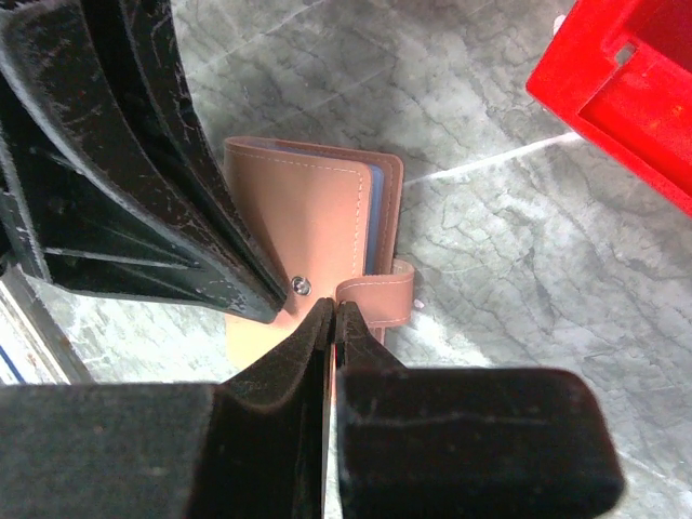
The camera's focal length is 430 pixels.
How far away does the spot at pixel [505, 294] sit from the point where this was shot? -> Along the camera's viewing axis, the spot at pixel [505, 294] is 15.9 cm out.
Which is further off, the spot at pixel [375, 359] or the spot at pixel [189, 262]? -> Depth comparison of the spot at pixel [375, 359] and the spot at pixel [189, 262]: the farther is the spot at pixel [189, 262].
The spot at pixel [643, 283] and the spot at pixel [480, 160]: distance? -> The spot at pixel [643, 283] and the spot at pixel [480, 160] sit about 6.7 cm from each other.
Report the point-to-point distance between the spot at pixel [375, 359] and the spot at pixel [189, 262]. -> The Euclidean distance from the spot at pixel [375, 359] to the spot at pixel [189, 262] measures 8.4 cm.
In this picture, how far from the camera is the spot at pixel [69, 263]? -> Measured from the camera, the spot at pixel [69, 263] is 14.5 cm away.
